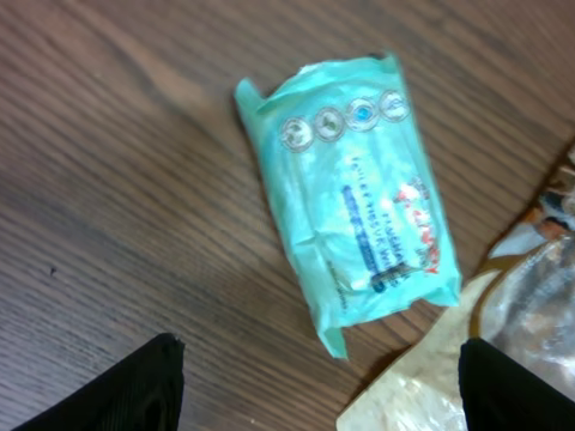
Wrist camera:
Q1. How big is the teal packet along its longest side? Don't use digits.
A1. five inches

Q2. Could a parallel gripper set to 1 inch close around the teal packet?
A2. no

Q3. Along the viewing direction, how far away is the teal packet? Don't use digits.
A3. seven inches

